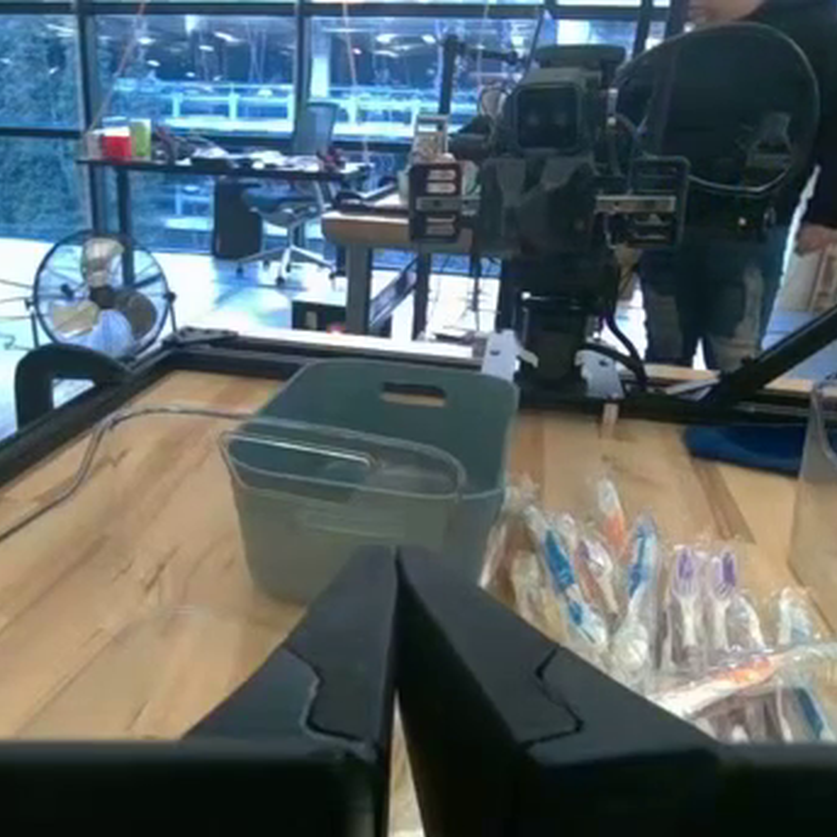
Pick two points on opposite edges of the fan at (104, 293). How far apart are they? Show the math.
Real span ≈ 63.2 cm
Endpoints: (38, 275), (169, 311)
Span in pixels = sqrt((169 - 38)^2 + (311 - 275)^2) = 136 px
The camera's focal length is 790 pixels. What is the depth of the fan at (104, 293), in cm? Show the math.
Depth = focal length * real span / span in pixels = 790 * 63.2 / 136 = 367.1 cm
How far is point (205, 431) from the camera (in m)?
0.635
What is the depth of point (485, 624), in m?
0.080
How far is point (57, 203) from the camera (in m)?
4.822
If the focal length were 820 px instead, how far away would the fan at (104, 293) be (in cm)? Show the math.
Depth = focal length * real span / span in pixels = 820 * 63.2 / 136 = 381.1 cm
